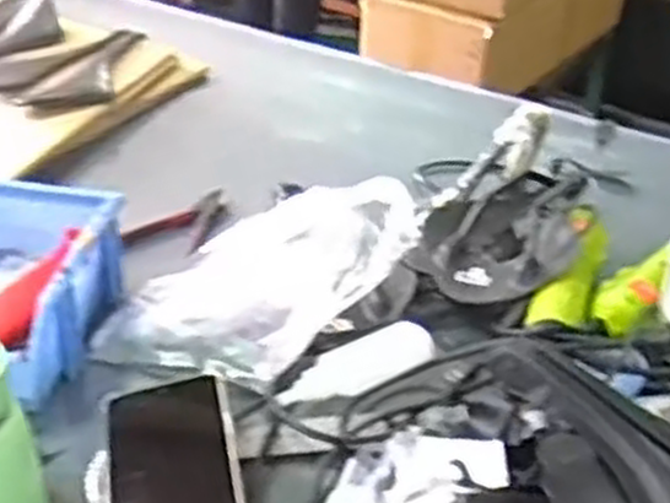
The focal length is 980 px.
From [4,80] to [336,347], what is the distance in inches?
19.67

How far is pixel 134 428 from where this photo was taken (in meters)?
0.618

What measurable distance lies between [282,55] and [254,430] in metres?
0.627

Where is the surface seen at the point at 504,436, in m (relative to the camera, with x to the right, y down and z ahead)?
(0.111, 0.120, 0.633)

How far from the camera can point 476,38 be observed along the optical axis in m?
1.947

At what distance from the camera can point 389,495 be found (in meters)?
0.573

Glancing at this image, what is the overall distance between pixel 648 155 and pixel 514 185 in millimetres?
293

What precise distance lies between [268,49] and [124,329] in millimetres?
562

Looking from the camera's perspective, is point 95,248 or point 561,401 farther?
point 95,248

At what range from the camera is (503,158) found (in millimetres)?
880

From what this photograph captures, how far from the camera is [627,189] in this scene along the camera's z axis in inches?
38.83

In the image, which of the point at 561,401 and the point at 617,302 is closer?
the point at 561,401

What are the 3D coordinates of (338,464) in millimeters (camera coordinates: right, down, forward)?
(2, 132, 611)

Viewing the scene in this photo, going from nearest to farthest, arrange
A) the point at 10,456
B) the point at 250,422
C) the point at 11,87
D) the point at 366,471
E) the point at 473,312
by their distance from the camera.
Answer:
the point at 10,456, the point at 366,471, the point at 250,422, the point at 473,312, the point at 11,87

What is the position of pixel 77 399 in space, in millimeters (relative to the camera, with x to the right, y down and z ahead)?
(-175, 101, 687)

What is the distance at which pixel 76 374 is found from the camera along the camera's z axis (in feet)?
2.242

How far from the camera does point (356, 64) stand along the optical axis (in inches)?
44.02

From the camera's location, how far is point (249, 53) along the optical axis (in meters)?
1.188

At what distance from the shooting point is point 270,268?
26.91 inches

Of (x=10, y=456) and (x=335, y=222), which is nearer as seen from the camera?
(x=10, y=456)

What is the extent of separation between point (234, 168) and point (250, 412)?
2.033 feet

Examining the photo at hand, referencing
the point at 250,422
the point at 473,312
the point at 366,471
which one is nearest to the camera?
the point at 366,471

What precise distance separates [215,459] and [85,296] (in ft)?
0.566
